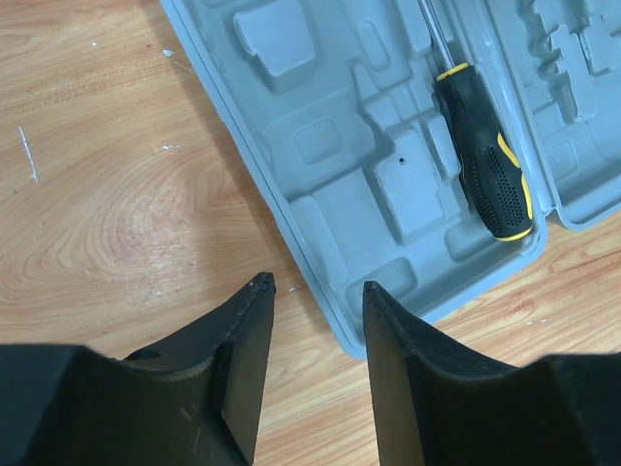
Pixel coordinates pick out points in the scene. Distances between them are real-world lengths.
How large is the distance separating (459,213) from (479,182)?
1.8cm

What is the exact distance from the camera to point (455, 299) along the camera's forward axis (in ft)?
0.608

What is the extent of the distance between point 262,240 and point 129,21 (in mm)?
108

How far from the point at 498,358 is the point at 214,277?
169 millimetres

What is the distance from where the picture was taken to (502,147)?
0.177m

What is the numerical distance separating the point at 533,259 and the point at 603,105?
10.0cm

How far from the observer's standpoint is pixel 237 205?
0.182 m

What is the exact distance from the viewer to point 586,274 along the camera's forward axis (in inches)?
9.12

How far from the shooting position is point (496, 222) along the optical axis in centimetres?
18.3

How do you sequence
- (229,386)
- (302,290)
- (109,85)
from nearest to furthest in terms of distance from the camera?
(229,386)
(109,85)
(302,290)

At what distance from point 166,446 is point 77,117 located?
0.154 m

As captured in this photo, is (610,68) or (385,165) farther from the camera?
(610,68)

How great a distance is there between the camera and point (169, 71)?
0.170m

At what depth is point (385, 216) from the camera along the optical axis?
181mm

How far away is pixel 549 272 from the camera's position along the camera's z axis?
0.740 feet

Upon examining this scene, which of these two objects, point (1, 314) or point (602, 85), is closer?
point (1, 314)

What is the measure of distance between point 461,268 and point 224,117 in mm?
134

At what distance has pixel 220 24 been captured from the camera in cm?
16.6

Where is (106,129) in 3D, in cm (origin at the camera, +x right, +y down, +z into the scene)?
(-8.7, -4.4, 16.7)

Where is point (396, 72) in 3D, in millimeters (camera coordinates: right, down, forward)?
(40, -75, 182)

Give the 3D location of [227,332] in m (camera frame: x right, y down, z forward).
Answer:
(-0.019, 0.023, 0.091)

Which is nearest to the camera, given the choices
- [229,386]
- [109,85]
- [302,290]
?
[229,386]
